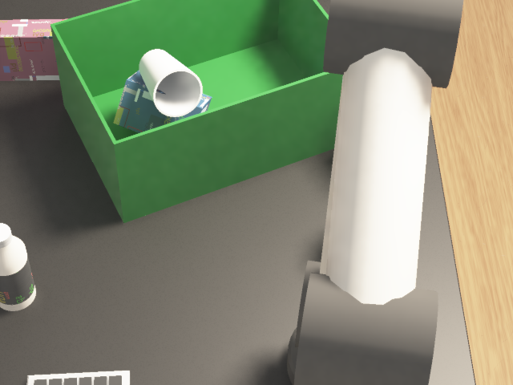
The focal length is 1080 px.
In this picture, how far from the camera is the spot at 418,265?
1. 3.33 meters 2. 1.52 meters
2.
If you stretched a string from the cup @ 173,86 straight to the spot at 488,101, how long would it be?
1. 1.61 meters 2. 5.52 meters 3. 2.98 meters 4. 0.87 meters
1.
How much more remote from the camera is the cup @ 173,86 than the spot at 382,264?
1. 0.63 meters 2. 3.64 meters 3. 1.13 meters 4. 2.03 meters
1.
